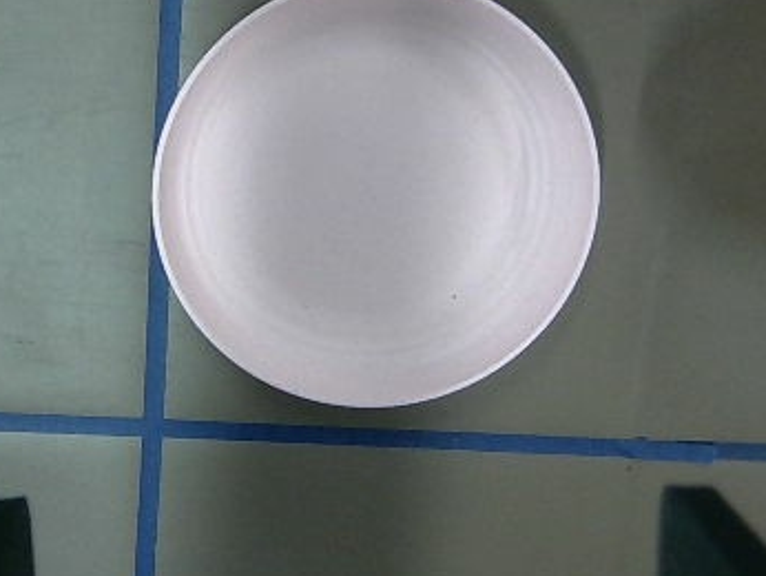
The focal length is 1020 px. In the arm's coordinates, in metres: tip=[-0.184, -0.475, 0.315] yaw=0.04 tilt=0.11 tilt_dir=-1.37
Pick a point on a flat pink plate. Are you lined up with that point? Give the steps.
Flat pink plate: pixel (375, 184)
Spot straight below the gripper: (273, 128)
Gap right in the picture ≈ 0.048 m
Gap up in the picture ≈ -0.028 m
Picture right, in the arm's axes = (cos(yaw), sin(yaw)) = (cos(0.04), sin(0.04)) = (0.999, 0.040)
Picture up, in the arm's axes = (-sin(yaw), cos(yaw)) = (-0.040, 0.999)
Move = gap right · picture right + gap up · picture up = 0.048 · (0.999, 0.040) + (-0.028) · (-0.040, 0.999) = (0.049, -0.026) m
Target = tip + move = (-0.184, -0.475) + (0.049, -0.026) = (-0.135, -0.501) m
Distance to move = √(0.049² + (-0.026)²) = 0.055 m
Lined up (within 0.02 m)? 0.055 ≥ 0.02, so no
